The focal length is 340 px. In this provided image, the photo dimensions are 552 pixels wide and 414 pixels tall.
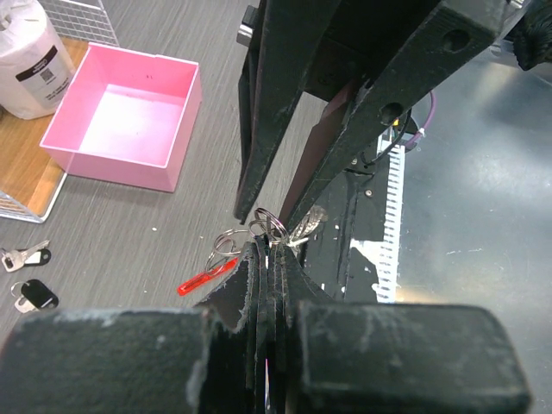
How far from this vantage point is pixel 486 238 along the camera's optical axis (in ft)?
1.63

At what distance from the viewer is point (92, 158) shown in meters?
0.40

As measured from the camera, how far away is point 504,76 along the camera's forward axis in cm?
63.3

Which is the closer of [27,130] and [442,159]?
[27,130]

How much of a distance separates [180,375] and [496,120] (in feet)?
2.31

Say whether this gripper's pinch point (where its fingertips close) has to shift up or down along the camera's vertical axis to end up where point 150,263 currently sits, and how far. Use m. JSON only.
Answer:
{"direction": "down", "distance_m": 0.050}

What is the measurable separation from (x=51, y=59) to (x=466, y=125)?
62.7 centimetres

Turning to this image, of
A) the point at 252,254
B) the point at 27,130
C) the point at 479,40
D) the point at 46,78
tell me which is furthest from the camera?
the point at 27,130

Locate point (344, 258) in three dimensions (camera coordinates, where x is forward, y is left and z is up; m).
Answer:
(0.457, -0.091, -0.067)

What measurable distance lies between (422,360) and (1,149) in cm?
56.8

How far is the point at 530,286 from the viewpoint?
47.5 cm

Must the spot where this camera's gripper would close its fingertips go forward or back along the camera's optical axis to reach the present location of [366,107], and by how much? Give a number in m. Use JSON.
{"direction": "back", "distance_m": 0.022}

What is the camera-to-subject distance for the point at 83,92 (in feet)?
1.49

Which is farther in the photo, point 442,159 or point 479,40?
point 442,159

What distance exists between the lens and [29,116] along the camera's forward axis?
0.46 meters

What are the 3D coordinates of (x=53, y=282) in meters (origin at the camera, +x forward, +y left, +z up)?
(0.401, 0.268, -0.088)

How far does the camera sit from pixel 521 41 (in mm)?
596

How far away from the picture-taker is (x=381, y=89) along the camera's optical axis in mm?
120

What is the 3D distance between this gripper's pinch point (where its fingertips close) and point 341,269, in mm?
321

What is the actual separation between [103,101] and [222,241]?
282 millimetres

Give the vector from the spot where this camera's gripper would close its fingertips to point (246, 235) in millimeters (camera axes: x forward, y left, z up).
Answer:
(306, 38, -17)

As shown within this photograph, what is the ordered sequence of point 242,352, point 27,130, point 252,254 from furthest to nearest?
1. point 27,130
2. point 252,254
3. point 242,352

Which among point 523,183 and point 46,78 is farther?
point 523,183

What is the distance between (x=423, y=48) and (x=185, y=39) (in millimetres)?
564

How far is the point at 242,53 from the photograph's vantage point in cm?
57.6

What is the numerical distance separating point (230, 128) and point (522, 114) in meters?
0.52

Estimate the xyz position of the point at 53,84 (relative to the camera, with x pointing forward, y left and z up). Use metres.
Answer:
(0.438, 0.293, 0.162)
